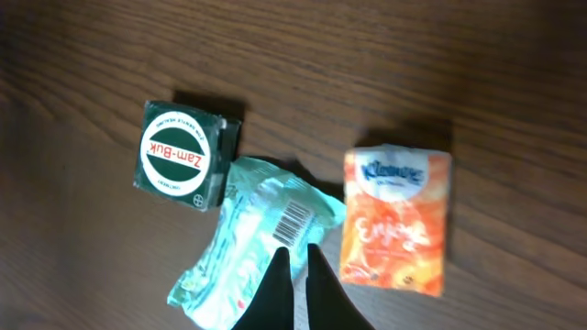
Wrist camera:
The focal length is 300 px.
1. The orange tissue pack at (396, 219) width in inches? Roughly is fine. Tell me briefly.
The orange tissue pack at (396, 219) is roughly 2 in across.
2. Tell me the distance between the teal packet at (241, 261) and the green Zam-Buk box at (180, 156). Answer in inches. Roughly is fine. Use a full sentence.
The distance separating the teal packet at (241, 261) and the green Zam-Buk box at (180, 156) is roughly 3 in.
3. The orange tissue pack at (396, 219) and the green Zam-Buk box at (180, 156): which one is nearer to the camera? Use a full sentence.
In this photo, of the orange tissue pack at (396, 219) and the green Zam-Buk box at (180, 156), the one closer to the camera is the orange tissue pack.
4. Please report the distance between the lens and the printed barcode at (295, 221). Answer in inches. Roughly is fine. Use a full sentence.
The distance from the camera to the printed barcode at (295, 221) is 7 in.
5. What is the longest dimension of the orange tissue pack at (396, 219) in inches? Roughly is fine. Use a full sentence.
At full length, the orange tissue pack at (396, 219) measures close to 3 in.
